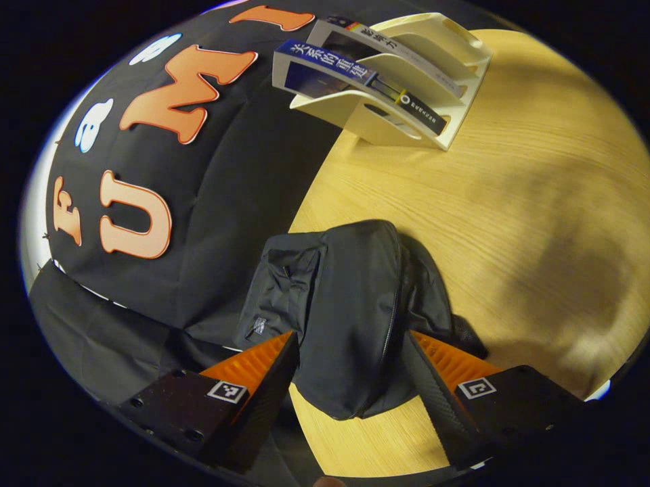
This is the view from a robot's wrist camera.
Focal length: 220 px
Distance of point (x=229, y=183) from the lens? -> About 23in
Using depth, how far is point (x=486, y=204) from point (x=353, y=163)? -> About 14in
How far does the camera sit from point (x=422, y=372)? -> About 4in
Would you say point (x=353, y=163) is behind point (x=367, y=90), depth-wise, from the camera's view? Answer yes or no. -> Yes
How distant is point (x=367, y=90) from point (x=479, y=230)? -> About 8in
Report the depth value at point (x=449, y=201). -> About 8in
